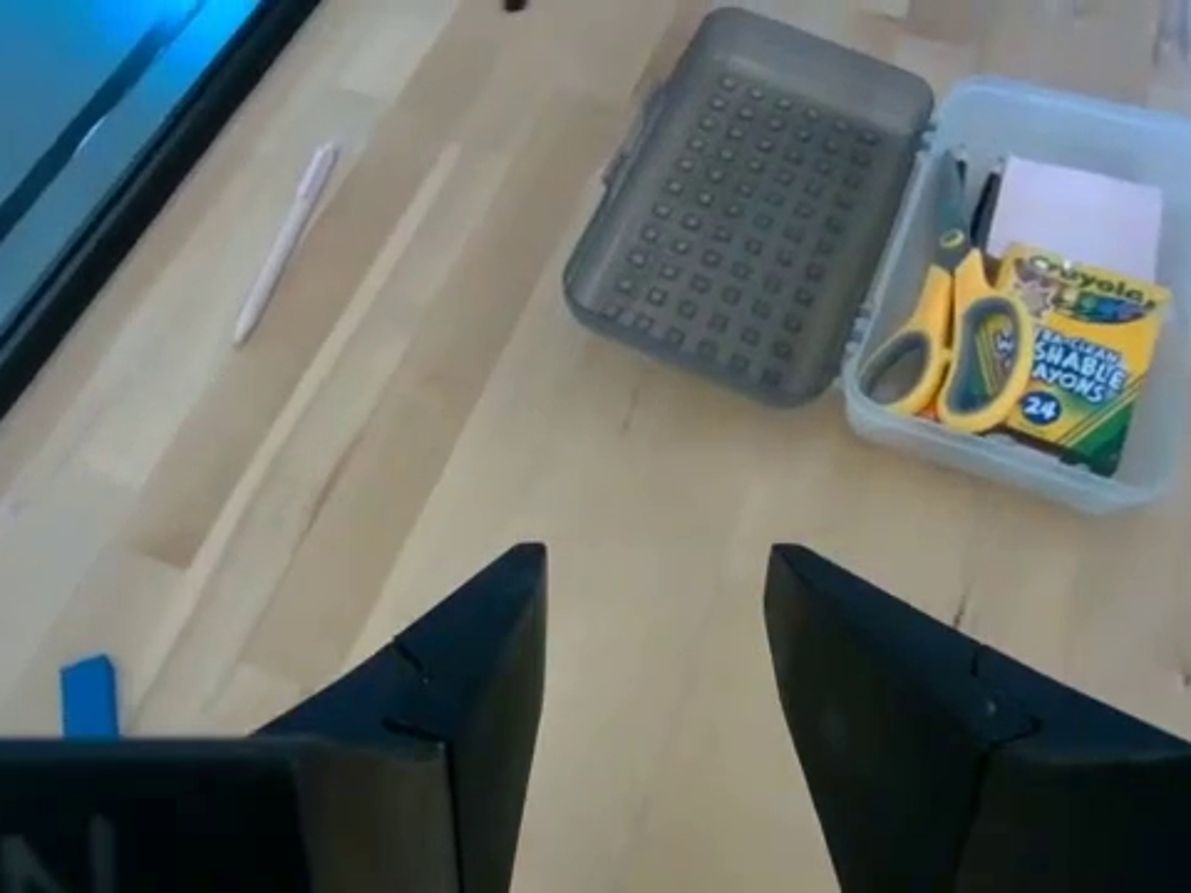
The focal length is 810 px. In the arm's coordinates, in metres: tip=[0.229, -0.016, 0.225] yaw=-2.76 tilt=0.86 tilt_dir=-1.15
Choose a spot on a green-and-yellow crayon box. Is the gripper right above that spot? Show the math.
Green-and-yellow crayon box: at (1100, 308)
Spot straight below the gripper: (634, 797)
Offset right in the picture ≈ 0.210 m
Offset up in the picture ≈ 0.190 m
Picture right, in the arm's axes = (cos(yaw), sin(yaw)) = (cos(-2.76), sin(-2.76)) = (-0.928, -0.372)
Picture up, in the arm's axes = (-sin(yaw), cos(yaw)) = (0.372, -0.928)
Move = offset right × picture right + offset up × picture up = 0.210 × (-0.928, -0.372) + 0.190 × (0.372, -0.928) = (-0.124, -0.254) m
Target = tip + move = (0.229, -0.016) + (-0.124, -0.254) = (0.105, -0.270) m
Distance to move = √((-0.124)² + (-0.254)²) = 0.283 m
Lined up (within 0.02 m)? 0.283 ≥ 0.02, so no
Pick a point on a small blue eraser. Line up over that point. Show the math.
Small blue eraser: at (95, 708)
Spot straight below the gripper: (634, 797)
Offset right in the picture ≈ -0.229 m
Offset up in the picture ≈ 0.035 m
Picture right, in the arm's axes = (cos(yaw), sin(yaw)) = (cos(-2.76), sin(-2.76)) = (-0.928, -0.372)
Picture up, in the arm's axes = (-sin(yaw), cos(yaw)) = (0.372, -0.928)
Move = offset right × picture right + offset up × picture up = -0.229 × (-0.928, -0.372) + 0.035 × (0.372, -0.928) = (0.226, 0.053) m
Target = tip + move = (0.229, -0.016) + (0.226, 0.053) = (0.455, 0.037) m
Distance to move = √(0.226² + 0.053²) = 0.232 m
Lined up already (within 0.02 m)? 0.232 ≥ 0.02, so no
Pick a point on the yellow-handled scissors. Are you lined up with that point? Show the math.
Yellow-handled scissors: at (939, 363)
Spot straight below the gripper: (634, 797)
Offset right in the picture ≈ 0.136 m
Offset up in the picture ≈ 0.167 m
Picture right, in the arm's axes = (cos(yaw), sin(yaw)) = (cos(-2.76), sin(-2.76)) = (-0.928, -0.372)
Picture up, in the arm's axes = (-sin(yaw), cos(yaw)) = (0.372, -0.928)
Move = offset right × picture right + offset up × picture up = 0.136 × (-0.928, -0.372) + 0.167 × (0.372, -0.928) = (-0.064, -0.206) m
Target = tip + move = (0.229, -0.016) + (-0.064, -0.206) = (0.165, -0.222) m
Distance to move = √((-0.064)² + (-0.206)²) = 0.216 m
Lined up (within 0.02 m)? 0.216 ≥ 0.02, so no
